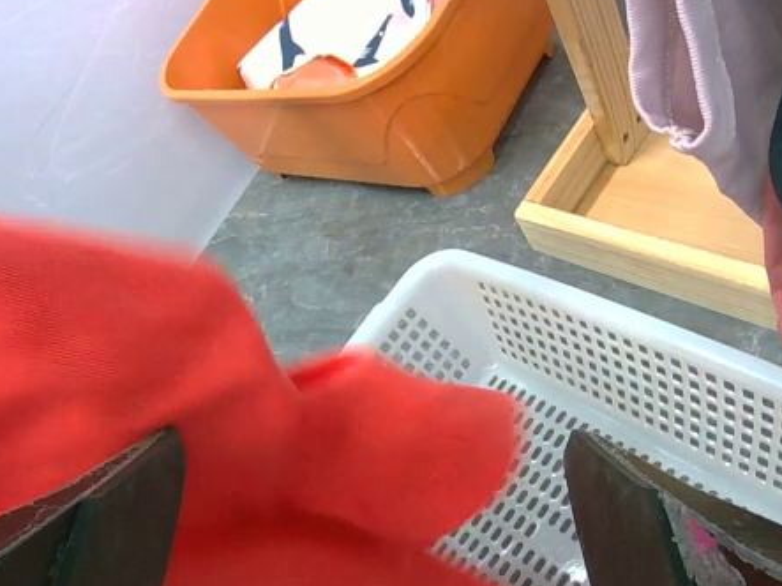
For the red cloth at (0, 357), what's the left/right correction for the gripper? Left by 7.4 centimeters
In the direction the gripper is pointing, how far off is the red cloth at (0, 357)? Approximately 0.7 centimeters
